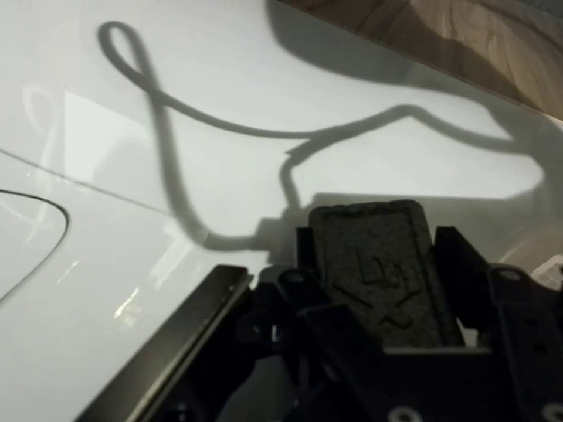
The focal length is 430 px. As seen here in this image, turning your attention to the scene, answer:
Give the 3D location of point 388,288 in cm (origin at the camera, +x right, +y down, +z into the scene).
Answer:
(3.7, 2.7, 14.6)

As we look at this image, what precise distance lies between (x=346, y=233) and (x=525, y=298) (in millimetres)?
65

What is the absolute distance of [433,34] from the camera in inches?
23.90

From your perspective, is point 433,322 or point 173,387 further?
point 433,322

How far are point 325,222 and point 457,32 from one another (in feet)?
2.037

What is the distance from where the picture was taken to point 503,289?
116 millimetres

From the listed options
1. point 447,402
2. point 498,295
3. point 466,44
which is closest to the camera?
point 447,402

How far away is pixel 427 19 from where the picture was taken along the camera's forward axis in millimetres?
656

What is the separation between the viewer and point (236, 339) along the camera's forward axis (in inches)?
4.55

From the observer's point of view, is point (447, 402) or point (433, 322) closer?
point (447, 402)

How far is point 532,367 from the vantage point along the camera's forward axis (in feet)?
0.259

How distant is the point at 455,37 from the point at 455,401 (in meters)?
0.662

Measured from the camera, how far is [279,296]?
0.399 feet

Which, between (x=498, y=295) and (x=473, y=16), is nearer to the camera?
(x=498, y=295)

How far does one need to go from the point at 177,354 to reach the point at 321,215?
3.38 inches

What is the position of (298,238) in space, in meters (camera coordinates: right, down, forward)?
(0.006, 0.010, 0.152)

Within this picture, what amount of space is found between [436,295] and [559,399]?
0.071 metres

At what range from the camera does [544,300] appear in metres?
0.118

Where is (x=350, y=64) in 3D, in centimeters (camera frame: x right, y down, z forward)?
(7.9, -16.8, 48.8)

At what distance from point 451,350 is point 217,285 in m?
0.060

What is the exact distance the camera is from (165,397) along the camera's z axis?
0.081m

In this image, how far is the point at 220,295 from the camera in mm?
112

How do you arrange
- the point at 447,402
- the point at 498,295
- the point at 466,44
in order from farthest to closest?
the point at 466,44
the point at 498,295
the point at 447,402
